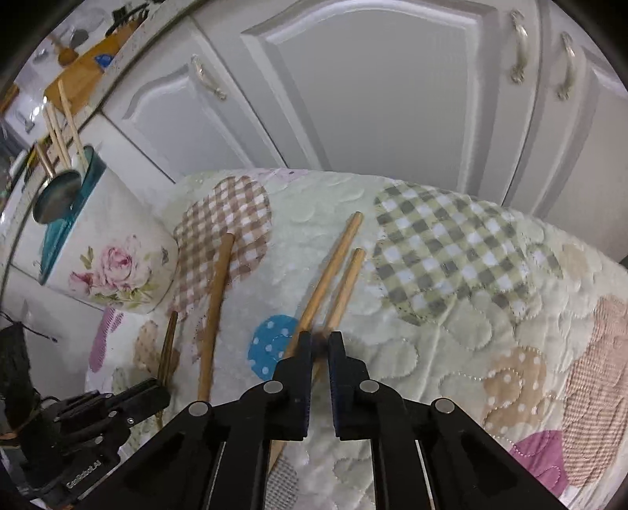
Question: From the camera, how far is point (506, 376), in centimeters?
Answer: 8.9 cm

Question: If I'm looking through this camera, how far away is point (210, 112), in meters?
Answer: 0.354 m

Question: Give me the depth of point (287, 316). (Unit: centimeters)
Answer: 14.3 cm

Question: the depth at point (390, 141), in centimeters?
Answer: 33.1 cm

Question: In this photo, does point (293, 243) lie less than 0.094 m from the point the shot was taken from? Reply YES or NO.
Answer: NO

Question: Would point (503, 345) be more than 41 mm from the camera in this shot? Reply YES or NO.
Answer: YES

